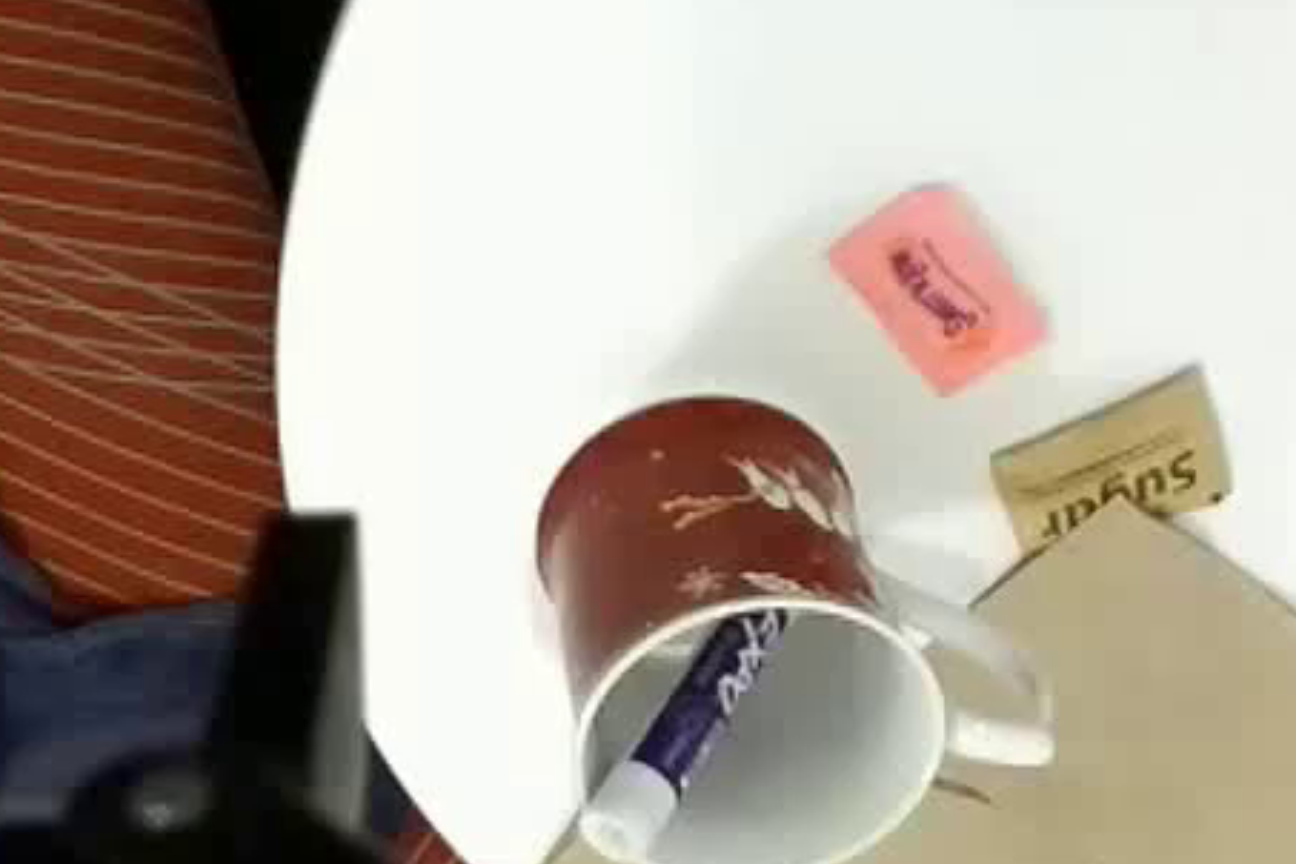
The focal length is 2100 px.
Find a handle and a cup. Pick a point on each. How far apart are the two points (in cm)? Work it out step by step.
Handle: pixel (1011, 742), depth ≈ 53.8 cm
Cup: pixel (693, 527), depth ≈ 52.5 cm
Difference across the image ≈ 10.0 cm
Depth difference = 53.8 - 52.5 = 1.3 cm
Total distance = √(difference across the image² + depth difference²) = √(10.0² + 1.3²) = 10.1 cm
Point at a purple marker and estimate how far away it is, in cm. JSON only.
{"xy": [630, 805], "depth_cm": 50.7}
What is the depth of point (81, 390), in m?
0.87
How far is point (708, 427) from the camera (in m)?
0.56
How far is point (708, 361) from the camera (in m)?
0.56
